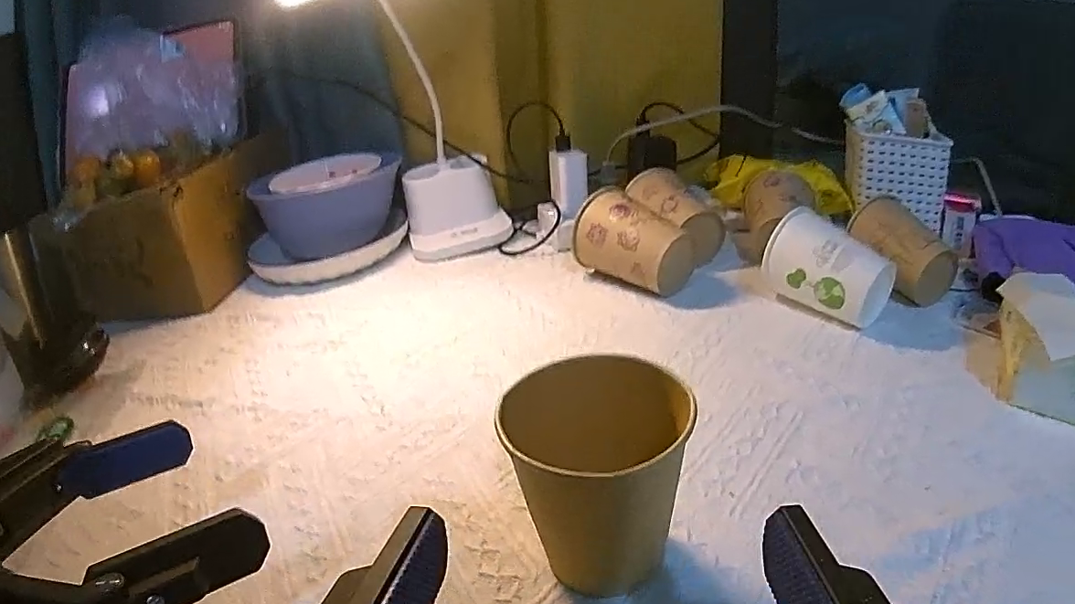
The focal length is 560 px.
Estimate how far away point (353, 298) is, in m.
0.46
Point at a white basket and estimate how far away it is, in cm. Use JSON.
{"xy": [884, 164], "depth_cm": 47.3}
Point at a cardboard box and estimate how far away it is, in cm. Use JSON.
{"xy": [163, 250], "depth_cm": 39.5}
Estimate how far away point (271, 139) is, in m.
0.53
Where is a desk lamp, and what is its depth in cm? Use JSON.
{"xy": [457, 217], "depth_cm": 55.2}
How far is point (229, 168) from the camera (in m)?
0.46
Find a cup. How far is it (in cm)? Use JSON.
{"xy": [594, 431], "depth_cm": 23.4}
